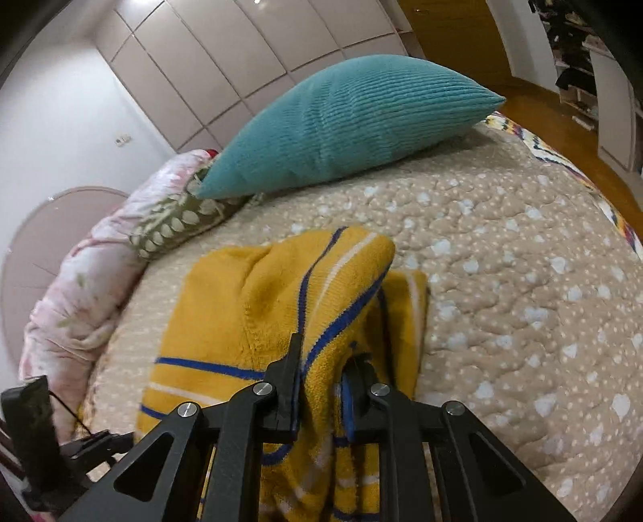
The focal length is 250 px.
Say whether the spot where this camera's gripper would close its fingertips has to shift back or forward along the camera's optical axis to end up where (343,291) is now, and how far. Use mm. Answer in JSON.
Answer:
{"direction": "back", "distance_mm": 23}

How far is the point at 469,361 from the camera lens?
121mm

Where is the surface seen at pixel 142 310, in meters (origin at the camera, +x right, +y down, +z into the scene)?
(-0.383, 0.074, 0.441)

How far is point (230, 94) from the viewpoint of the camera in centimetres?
146.3

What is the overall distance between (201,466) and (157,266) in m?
0.634

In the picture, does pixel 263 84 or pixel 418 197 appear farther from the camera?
pixel 263 84

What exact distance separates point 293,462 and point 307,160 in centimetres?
29.8

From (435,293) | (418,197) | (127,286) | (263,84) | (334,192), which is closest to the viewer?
(435,293)

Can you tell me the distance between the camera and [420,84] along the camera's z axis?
180mm

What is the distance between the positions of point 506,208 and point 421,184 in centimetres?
8.5

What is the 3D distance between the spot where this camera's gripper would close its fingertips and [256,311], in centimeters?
4.3

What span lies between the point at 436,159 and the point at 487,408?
0.890 feet

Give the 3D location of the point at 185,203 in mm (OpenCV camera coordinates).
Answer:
(-248, -137, 403)

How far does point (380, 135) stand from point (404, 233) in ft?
0.397

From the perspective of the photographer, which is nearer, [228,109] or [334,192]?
[334,192]

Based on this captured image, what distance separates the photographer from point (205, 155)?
107.3cm

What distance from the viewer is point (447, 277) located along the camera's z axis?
16.3 cm

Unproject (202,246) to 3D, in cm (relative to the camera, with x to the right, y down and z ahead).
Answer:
(-22.4, -5.9, 44.4)

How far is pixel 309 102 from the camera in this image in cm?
25.8

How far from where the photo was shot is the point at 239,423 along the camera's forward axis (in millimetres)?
60

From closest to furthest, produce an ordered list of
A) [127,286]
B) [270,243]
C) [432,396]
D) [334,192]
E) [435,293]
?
[432,396], [435,293], [334,192], [270,243], [127,286]

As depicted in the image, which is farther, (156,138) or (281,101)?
(156,138)

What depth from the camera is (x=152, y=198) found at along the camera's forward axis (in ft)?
2.289

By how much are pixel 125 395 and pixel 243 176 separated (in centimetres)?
40.4

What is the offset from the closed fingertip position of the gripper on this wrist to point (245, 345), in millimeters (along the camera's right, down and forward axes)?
(-41, 2, 2)

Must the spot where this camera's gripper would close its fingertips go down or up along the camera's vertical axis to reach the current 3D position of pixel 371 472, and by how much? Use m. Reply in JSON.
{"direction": "down", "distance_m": 0.055}

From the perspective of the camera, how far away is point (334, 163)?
10.92 inches
